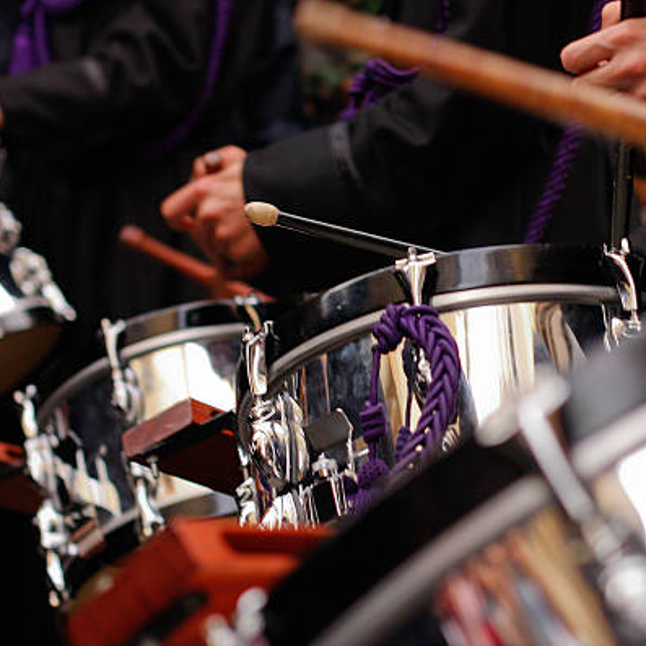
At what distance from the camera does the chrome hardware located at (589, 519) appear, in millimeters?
909
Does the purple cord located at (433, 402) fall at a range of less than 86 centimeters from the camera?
no
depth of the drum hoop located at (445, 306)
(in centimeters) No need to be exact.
136
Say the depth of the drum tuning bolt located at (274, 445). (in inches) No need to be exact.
54
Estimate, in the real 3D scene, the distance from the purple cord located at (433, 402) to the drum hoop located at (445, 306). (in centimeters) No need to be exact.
12
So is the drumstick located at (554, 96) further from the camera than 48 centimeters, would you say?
yes
